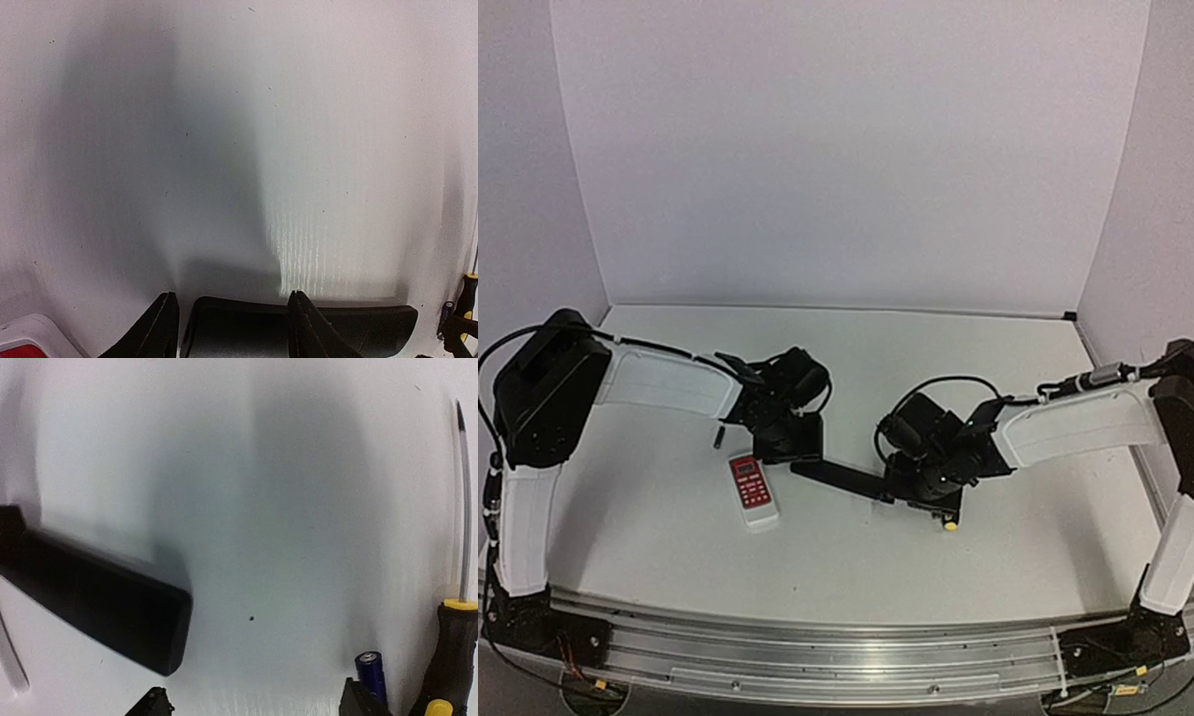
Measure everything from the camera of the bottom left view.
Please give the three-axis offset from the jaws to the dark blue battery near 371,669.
Should be 1.7 inches right, 0.5 inches up and 0.1 inches forward.
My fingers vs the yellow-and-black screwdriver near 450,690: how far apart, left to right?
Close to 2.7 inches right.
